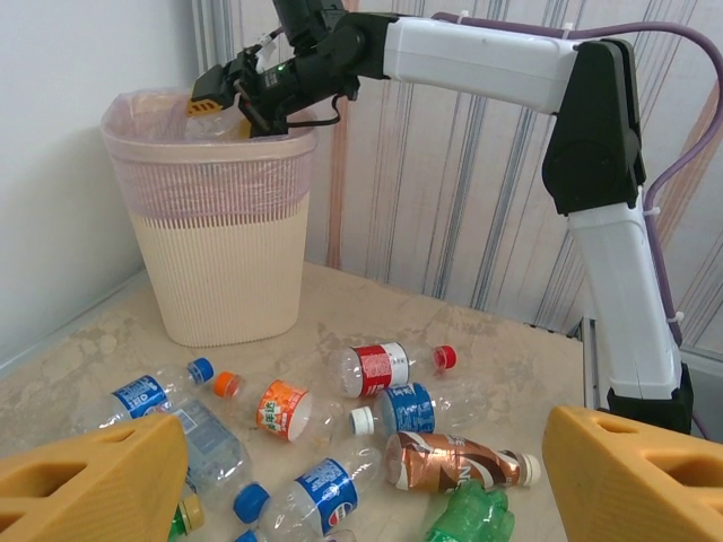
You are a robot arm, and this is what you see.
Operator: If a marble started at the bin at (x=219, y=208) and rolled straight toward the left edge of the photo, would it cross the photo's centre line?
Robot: no
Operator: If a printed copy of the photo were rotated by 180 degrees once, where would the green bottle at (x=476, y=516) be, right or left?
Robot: left
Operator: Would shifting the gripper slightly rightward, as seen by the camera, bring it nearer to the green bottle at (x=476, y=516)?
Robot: yes
